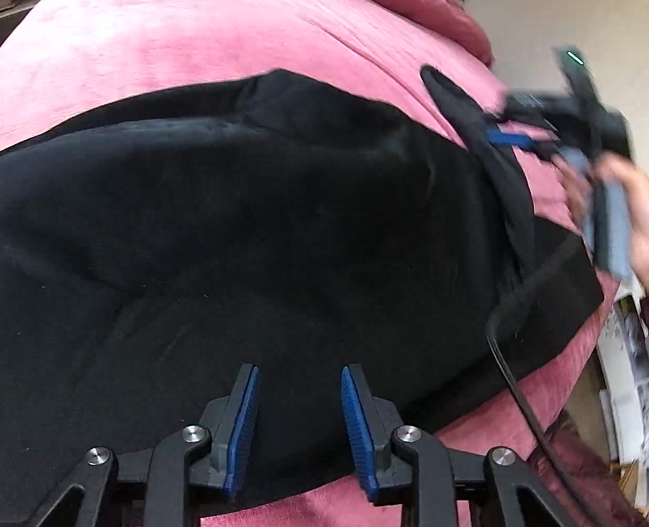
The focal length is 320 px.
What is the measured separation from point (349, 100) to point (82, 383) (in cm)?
27.7

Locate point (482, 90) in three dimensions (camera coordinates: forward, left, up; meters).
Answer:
(0.717, -0.436, 0.476)

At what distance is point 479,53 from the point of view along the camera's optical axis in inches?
46.32

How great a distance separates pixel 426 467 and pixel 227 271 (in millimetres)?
144

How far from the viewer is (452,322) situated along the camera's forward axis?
21.7cm

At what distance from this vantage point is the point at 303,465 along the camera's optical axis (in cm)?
13.9

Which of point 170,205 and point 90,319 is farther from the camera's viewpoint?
point 170,205

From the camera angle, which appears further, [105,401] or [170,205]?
[170,205]

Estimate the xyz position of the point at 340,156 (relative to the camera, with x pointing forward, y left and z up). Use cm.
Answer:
(21.5, -1.2, 7.4)

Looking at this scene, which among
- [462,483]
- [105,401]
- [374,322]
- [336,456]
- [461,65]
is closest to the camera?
[462,483]

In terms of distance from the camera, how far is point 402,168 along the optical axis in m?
0.24

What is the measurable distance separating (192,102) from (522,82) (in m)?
2.11

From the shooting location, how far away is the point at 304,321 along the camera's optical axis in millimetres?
177

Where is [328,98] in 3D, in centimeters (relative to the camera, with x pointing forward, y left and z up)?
(24.3, -0.5, 13.6)

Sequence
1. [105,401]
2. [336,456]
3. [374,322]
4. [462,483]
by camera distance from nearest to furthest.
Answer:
1. [462,483]
2. [105,401]
3. [336,456]
4. [374,322]

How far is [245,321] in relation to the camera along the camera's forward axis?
0.17 metres

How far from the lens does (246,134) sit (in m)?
0.19

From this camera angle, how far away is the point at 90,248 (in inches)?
5.61

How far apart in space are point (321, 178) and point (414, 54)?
59.3 cm

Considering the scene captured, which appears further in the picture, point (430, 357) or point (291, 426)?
point (430, 357)

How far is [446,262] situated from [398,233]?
47 millimetres

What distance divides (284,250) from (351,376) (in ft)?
0.33

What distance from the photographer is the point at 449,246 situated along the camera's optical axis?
0.24 meters
